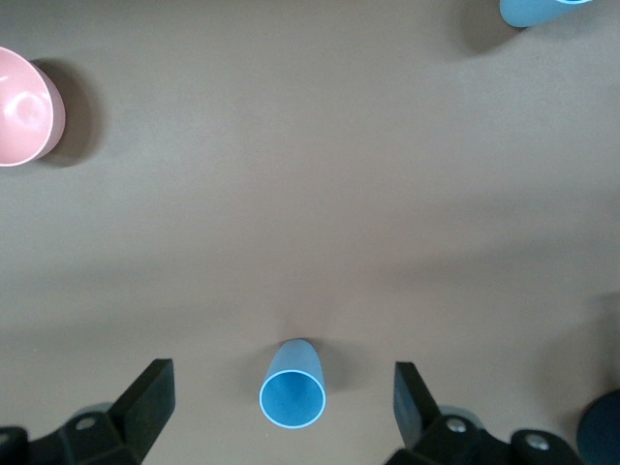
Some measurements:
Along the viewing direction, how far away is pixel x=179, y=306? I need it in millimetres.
530 mm
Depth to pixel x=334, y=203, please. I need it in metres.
0.491 m
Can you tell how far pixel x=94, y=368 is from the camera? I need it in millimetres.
557 mm
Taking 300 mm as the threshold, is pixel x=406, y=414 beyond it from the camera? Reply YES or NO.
NO
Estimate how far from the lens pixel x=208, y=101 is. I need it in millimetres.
471 mm
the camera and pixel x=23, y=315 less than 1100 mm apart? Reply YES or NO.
YES
